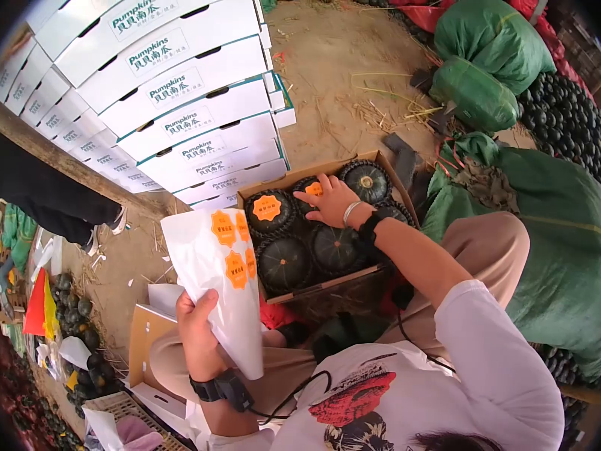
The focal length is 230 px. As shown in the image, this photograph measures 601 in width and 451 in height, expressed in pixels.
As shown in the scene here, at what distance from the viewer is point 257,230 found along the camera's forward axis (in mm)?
498

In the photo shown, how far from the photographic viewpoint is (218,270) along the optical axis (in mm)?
301

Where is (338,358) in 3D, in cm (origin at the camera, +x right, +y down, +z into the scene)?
(6.6, 23.6, 35.7)

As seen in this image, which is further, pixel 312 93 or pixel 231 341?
pixel 312 93

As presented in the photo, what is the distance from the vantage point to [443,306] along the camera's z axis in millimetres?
237

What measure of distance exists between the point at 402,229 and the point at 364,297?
377 mm

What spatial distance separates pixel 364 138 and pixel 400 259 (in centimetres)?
64.5

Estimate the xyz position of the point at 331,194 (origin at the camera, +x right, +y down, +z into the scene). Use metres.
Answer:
(0.064, -0.063, 0.471)

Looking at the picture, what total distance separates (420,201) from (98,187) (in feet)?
3.285

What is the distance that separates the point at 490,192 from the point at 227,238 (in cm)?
93.3

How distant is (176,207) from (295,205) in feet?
1.862

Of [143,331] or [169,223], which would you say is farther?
[143,331]

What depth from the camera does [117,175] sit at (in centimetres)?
67.4

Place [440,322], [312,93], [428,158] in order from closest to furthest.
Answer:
[440,322]
[428,158]
[312,93]

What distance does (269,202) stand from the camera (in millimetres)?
500

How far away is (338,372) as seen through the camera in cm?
32.2

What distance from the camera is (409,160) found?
75.4 cm

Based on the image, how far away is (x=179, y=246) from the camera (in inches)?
10.68

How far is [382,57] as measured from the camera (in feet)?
3.323

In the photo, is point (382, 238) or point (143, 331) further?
point (143, 331)

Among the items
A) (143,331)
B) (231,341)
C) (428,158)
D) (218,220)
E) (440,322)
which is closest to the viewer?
(440,322)

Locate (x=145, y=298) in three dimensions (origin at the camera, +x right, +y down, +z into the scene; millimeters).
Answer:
(-621, 285, 737)

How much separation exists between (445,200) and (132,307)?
127.2cm
